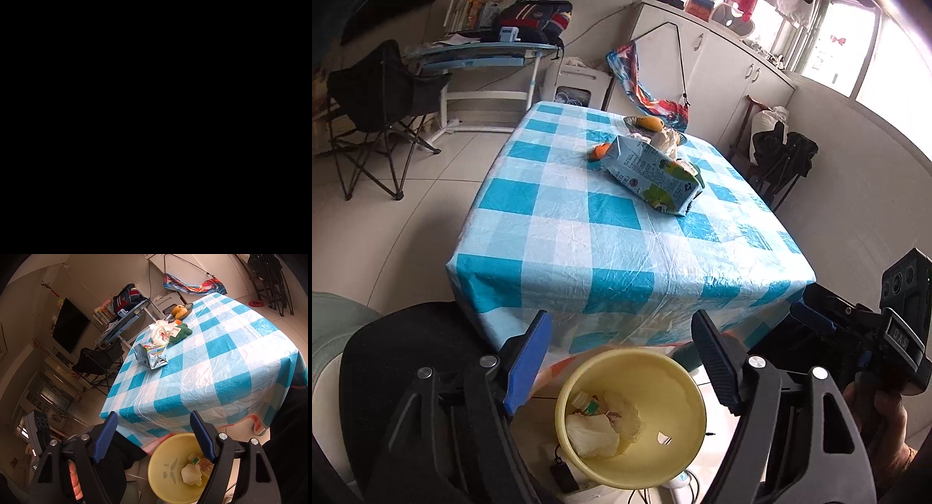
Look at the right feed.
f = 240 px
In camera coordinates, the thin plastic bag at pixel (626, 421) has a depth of 42 cm.
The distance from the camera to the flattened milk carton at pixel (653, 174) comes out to 27 cm.
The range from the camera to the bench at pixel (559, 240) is 20 cm.
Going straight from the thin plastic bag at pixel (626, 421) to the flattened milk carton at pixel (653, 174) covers 48 cm.
